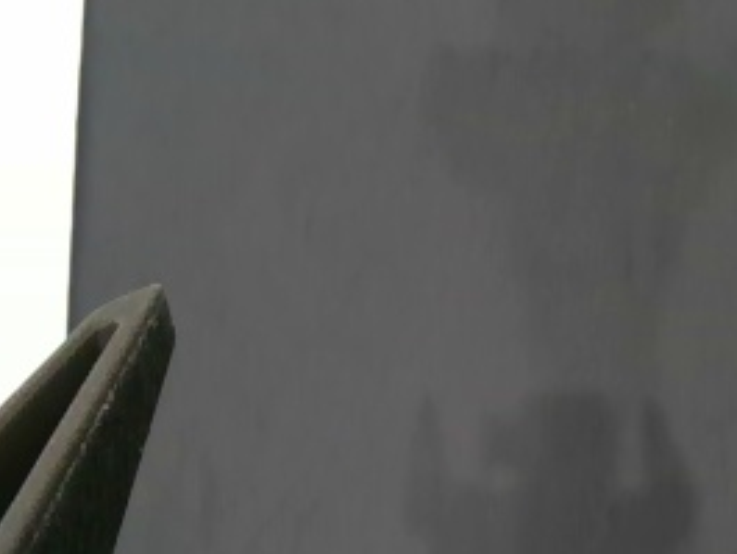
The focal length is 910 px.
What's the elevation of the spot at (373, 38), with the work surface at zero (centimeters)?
~0.0 cm
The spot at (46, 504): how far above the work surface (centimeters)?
~35.4 cm
